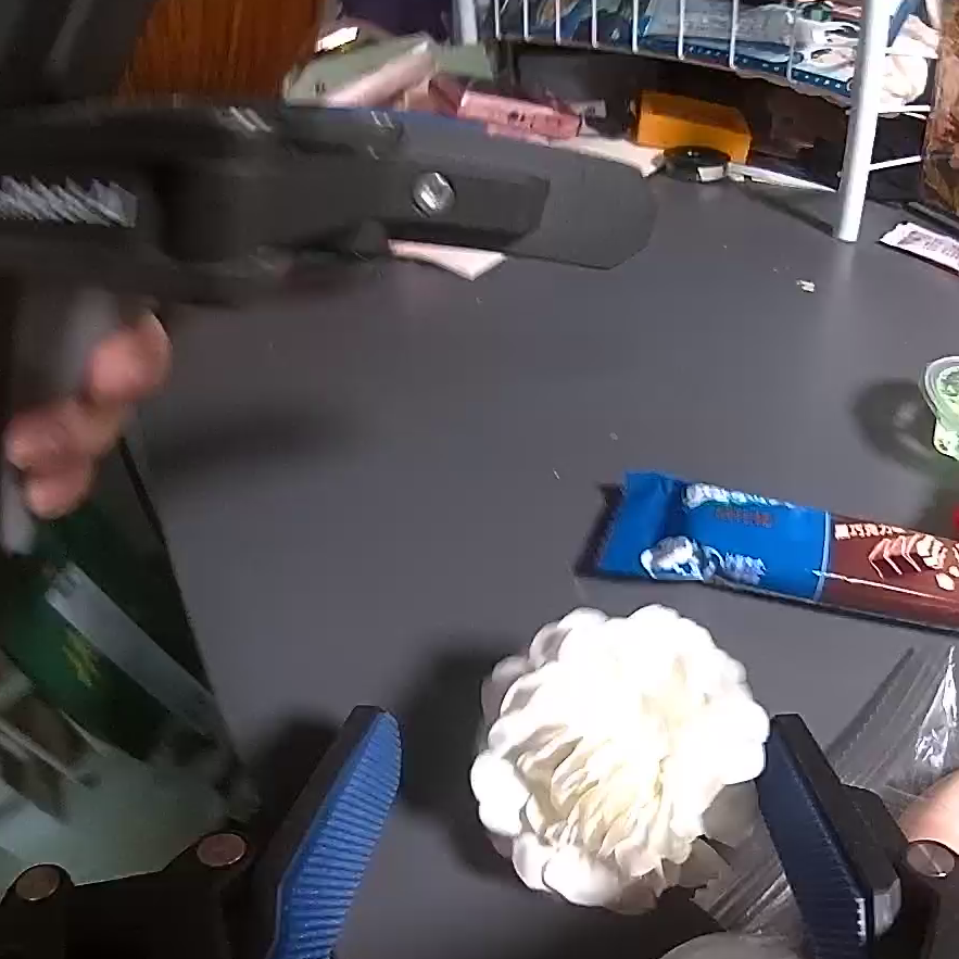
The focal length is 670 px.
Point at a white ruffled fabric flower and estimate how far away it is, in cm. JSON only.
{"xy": [627, 734], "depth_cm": 10.6}
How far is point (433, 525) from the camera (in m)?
0.178
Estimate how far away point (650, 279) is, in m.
0.261
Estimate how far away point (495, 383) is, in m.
0.217
